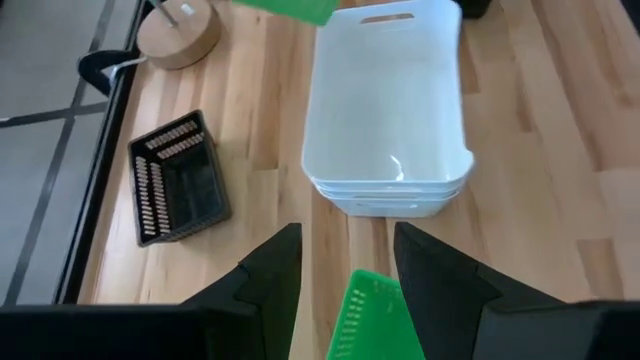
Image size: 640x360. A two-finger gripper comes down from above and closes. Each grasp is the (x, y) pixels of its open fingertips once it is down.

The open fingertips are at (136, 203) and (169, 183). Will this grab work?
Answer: Yes

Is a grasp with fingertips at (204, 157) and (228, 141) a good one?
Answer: Yes

